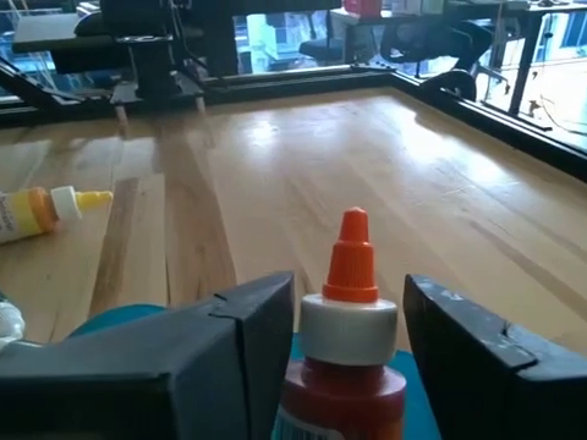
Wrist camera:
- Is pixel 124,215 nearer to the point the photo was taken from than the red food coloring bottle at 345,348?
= No.
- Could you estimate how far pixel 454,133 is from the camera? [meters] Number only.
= 0.469
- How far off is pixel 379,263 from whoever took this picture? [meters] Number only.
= 0.269
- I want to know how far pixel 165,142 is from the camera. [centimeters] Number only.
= 48.2
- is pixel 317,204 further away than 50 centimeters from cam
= No.
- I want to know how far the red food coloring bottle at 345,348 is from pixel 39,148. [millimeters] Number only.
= 512
